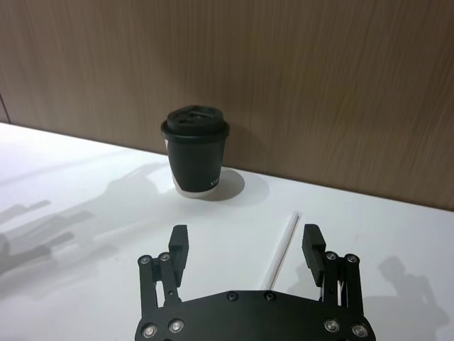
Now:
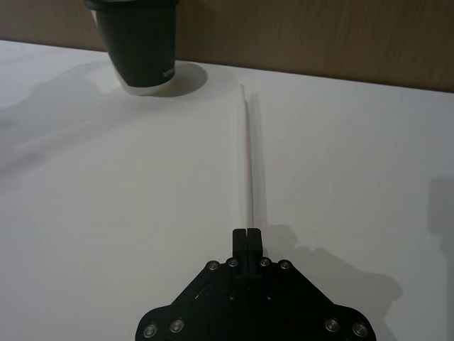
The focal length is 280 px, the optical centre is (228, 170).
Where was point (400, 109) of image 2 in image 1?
[411, 225]
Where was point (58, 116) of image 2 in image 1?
[126, 212]
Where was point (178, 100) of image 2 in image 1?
[220, 205]
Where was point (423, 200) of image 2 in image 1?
[432, 321]
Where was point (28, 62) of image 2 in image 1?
[104, 161]
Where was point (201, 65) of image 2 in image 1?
[239, 172]
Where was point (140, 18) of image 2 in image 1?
[201, 148]
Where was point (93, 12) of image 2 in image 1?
[166, 141]
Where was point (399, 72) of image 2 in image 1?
[409, 191]
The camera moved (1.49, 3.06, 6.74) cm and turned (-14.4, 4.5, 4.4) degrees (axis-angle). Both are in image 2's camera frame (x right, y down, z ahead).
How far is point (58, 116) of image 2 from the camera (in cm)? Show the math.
Same point in image 1: (126, 212)
Lens distortion: small
With the camera's turn undone = (126, 212) rotated by (14.4, -4.5, -4.4) degrees = (102, 150)
Parallax in x = 102 - 58 = 44 px
Pixels from centre = 102 - 228 = -126 px
Depth = (focal length × move right - pixels from centre × move ahead) / parallax = (280 × 1.49 - (-126) × 6.74) / 44 = (417.2 - (-849.24)) / 44 = 1266.44 / 44 = 28.8 cm
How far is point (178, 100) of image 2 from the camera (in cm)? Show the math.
Same point in image 1: (220, 205)
Lens distortion: small
With the camera's turn undone = (220, 205) rotated by (14.4, -4.5, -4.4) degrees = (198, 136)
Parallax in y = 136 - 100 = 36 px
Pixels from centre = 136 - 170 = -34 px
Depth = (focal length × move down - pixels from centre × move ahead) / parallax = (280 × 3.06 - (-34) × 6.74) / 36 = (856.8 - (-229.16)) / 36 = 1085.96 / 36 = 30.2 cm
